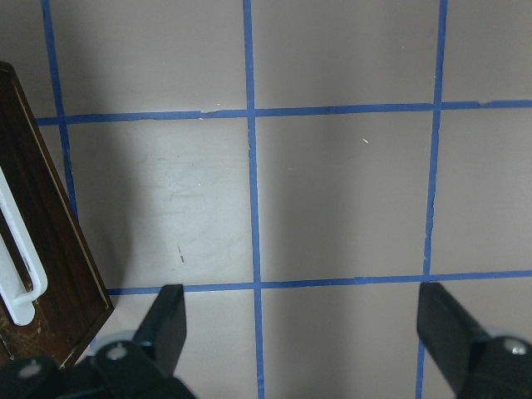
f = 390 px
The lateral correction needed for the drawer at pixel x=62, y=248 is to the left.
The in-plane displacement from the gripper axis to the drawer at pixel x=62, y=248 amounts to 10.5 inches left and 3.3 inches down.
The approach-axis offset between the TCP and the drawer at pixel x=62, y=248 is 11.1 inches.
